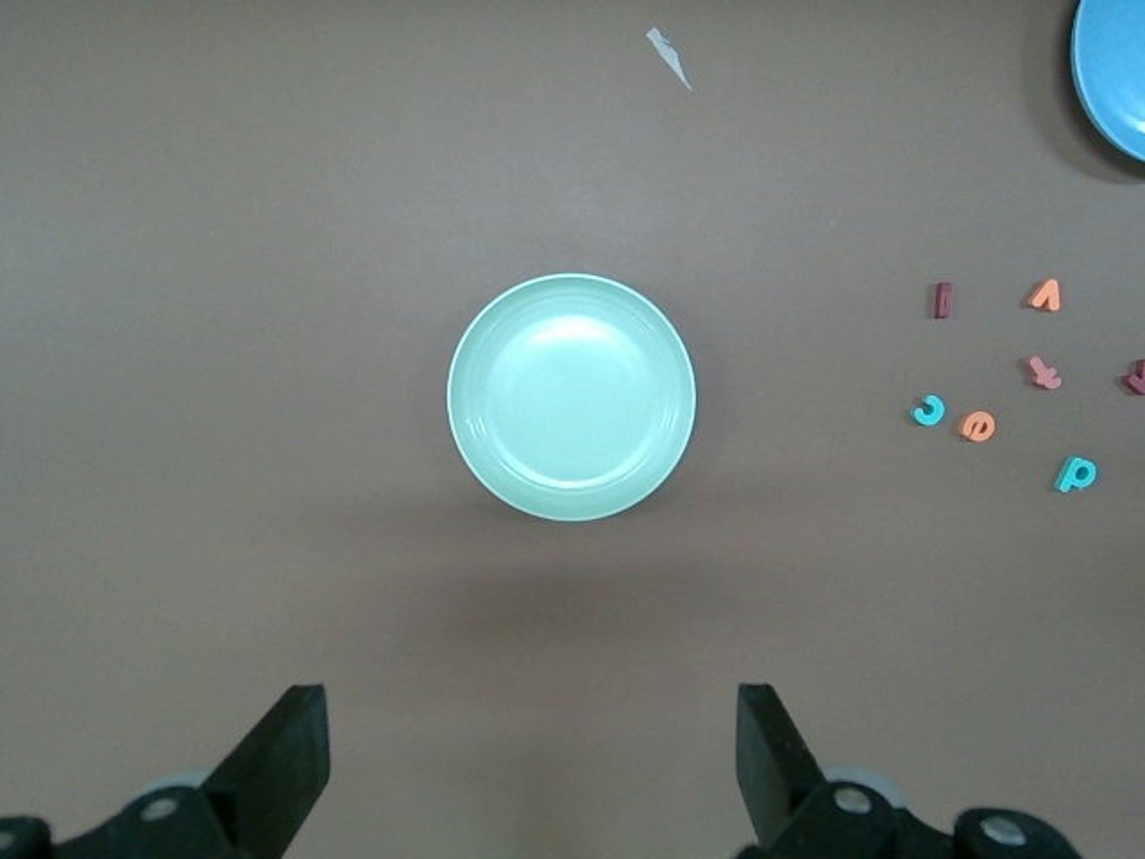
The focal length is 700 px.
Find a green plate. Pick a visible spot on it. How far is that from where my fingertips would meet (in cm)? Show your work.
Where the fingertips would meet: at (534, 699), depth ≈ 16.4 cm
Green plate: at (569, 398), depth ≈ 57.1 cm
Ahead = object depth − fingertip depth = 57.1 − 16.4 = 40.7 cm
Right of the fingertips ≈ 0.4 cm
Down from the fingertips ≈ -9.4 cm
Total distance = √(ahead² + right² + down²) = √(40.7² + 0.4² + (-9.4)²) = 41.8 cm
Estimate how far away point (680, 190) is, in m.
0.554
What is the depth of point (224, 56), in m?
0.538
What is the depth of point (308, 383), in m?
0.574
